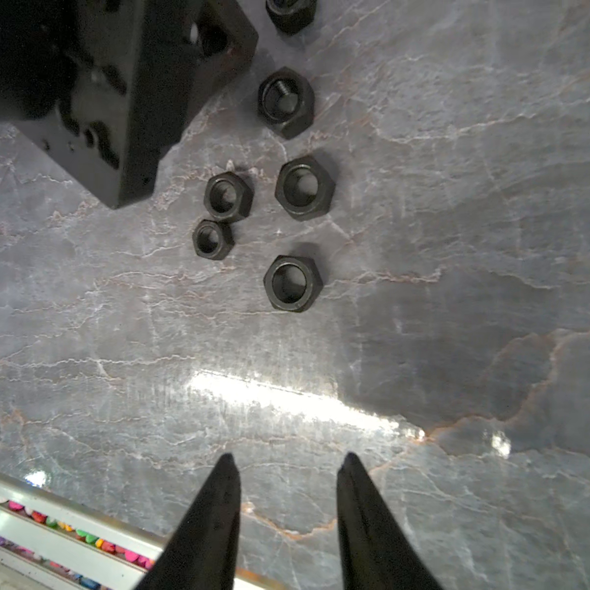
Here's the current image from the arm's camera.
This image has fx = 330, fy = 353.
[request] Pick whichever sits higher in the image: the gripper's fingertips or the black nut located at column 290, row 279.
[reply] the black nut located at column 290, row 279
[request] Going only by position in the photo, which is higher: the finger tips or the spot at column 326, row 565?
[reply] the finger tips
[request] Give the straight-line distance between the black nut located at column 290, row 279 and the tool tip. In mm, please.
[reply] 84 mm
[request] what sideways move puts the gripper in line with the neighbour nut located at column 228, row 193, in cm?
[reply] left 2.9 cm
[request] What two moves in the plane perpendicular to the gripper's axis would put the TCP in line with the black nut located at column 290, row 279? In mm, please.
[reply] right 3 mm, up 21 mm
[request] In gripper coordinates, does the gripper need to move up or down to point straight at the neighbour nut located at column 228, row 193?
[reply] up
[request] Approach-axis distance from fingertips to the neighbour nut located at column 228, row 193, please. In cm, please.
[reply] 10.7 cm
